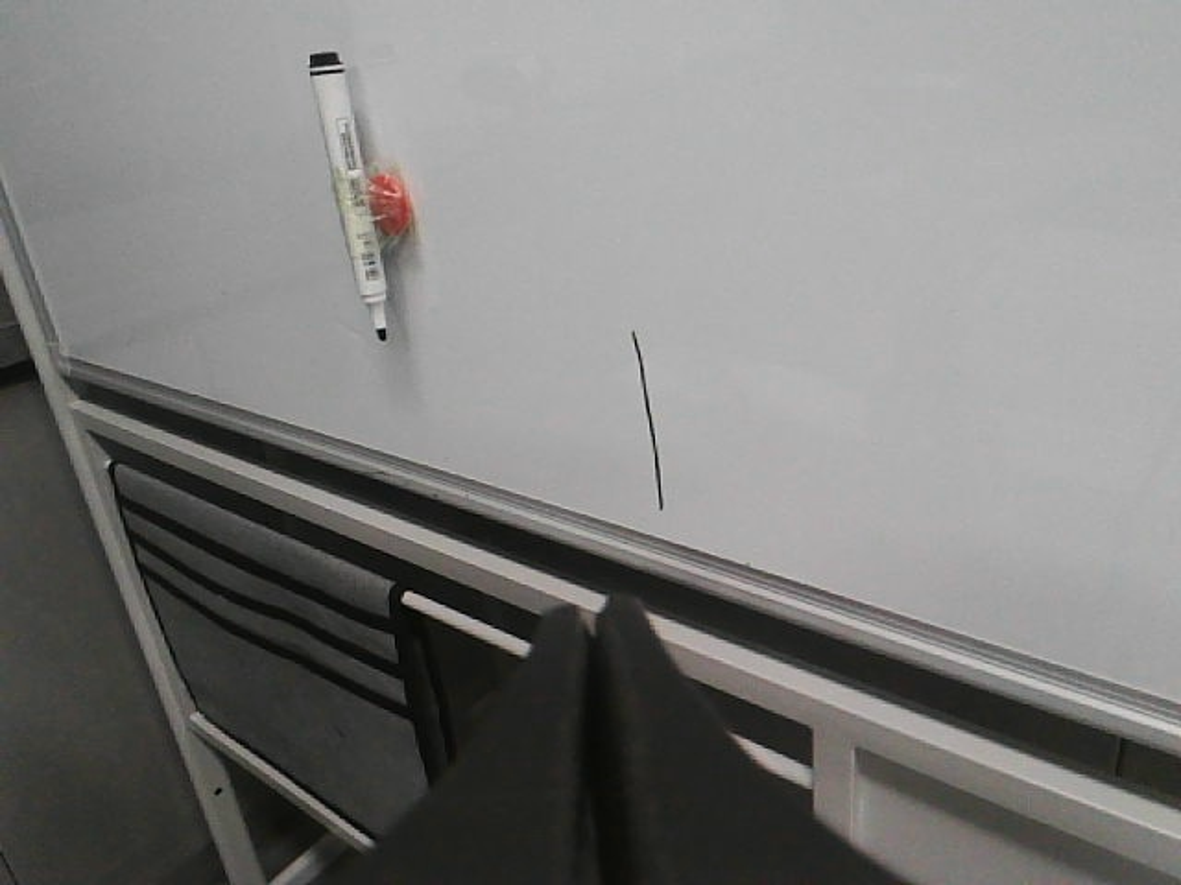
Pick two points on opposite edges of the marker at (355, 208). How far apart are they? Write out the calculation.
True size ≈ 13.5 cm
Edges: (323, 51), (382, 340)
Size in pixels = √((382 - 323)² + (340 - 51)²) = 295 px
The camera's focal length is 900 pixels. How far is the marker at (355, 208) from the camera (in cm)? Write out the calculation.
Distance = focal length × true size / size in pixels = 900 × 13.5 / 295 = 41.2 cm
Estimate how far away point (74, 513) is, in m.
0.94
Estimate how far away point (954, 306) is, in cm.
30.0
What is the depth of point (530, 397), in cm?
43.9
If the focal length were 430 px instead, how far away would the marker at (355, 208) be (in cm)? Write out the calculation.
Distance = focal length × true size / size in pixels = 430 × 13.5 / 295 = 19.7 cm
